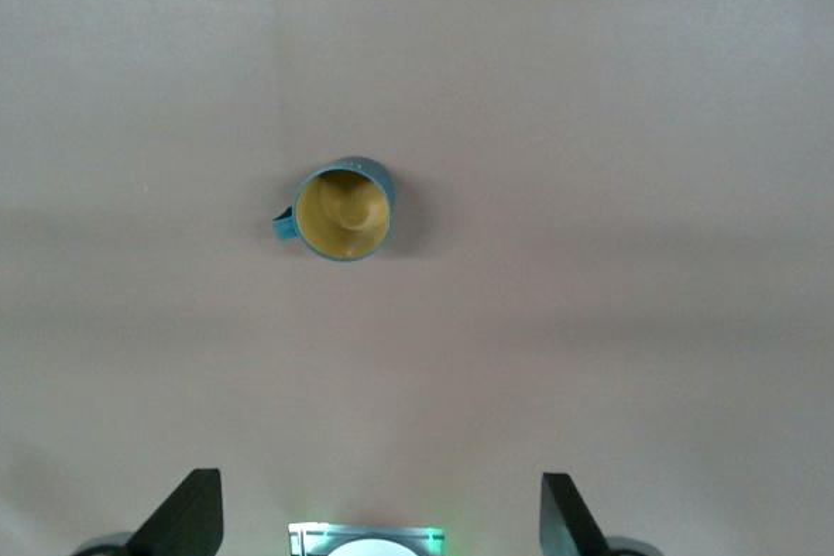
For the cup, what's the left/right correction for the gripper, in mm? 65 to the left
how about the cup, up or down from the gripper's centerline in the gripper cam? up
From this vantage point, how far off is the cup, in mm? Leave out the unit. 544
